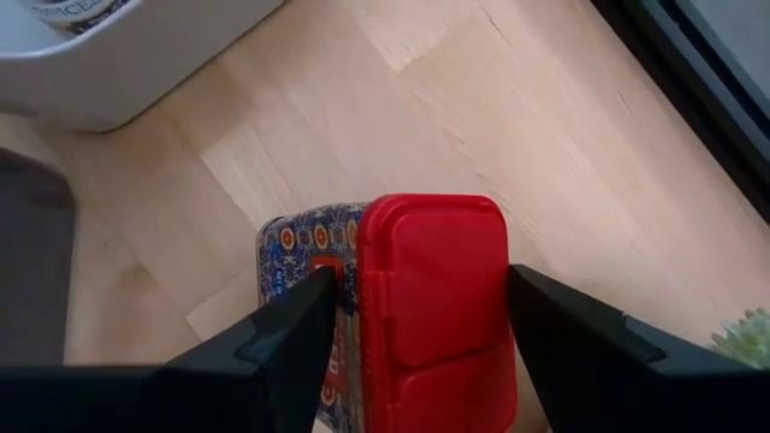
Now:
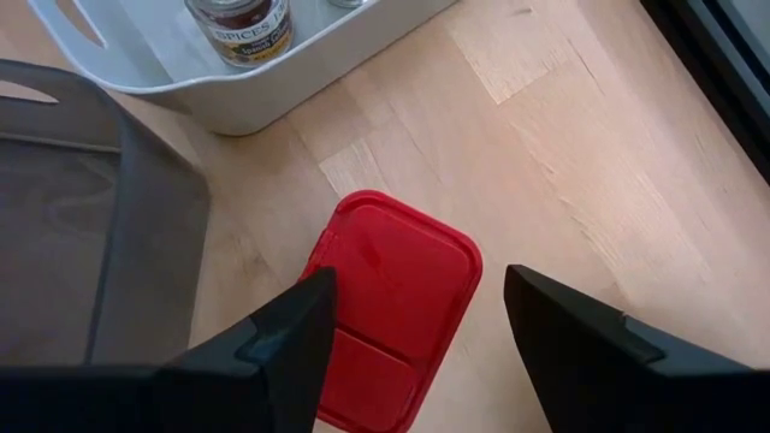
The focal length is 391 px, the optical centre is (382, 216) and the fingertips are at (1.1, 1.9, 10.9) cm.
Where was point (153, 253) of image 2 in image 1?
out of view
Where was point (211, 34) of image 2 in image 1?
[37, 14]
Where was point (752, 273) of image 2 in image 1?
[689, 235]
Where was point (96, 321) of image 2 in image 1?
out of view
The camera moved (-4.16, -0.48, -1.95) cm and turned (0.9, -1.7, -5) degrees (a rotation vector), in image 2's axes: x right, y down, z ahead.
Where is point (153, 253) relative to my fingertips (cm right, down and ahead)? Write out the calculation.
Match in image 1: out of view, so can't triangulate
Depth: about 13.0 cm
Right of the camera = (x - centre x) * depth / focal length = (153 - 382) * 13.0 / 391 = -7.6 cm
Down from the camera = (y - centre y) * depth / focal length = (253 - 216) * 13.0 / 391 = 1.2 cm
Offset = (right, down, depth) - fingertips = (-7.6, 1.2, 13.0) - (1.1, 1.9, 10.9) = (-8.7, -0.7, 2.1) cm
Is that point where the fingertips would close? no
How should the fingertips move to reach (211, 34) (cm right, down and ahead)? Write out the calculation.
Match in image 1: (37, 14)
Lens distortion: small
With the camera's turn undone = (37, 14) rotated by (-0.9, 1.7, 5) degrees = (78, -1)
Shift in x = 78 - 211 = -133 px
Pixels from centre = 78 - 382 = -304 px
Depth = (focal length * move right - pixels from centre * move ahead) / shift = (391 * (-4.16) - (-304) * (-1.95)) / (-133) = (-1626.56 - 592.8) / (-133) = -2219.36 / (-133) = 16.7 cm
Right of the camera: about -7.4 cm
Down from the camera: about -7.9 cm
Offset = (right, down, depth) - fingertips = (-7.4, -7.9, 16.7) - (1.1, 1.9, 10.9) = (-8.5, -9.8, 5.8) cm
Is that point where the fingertips would close? no
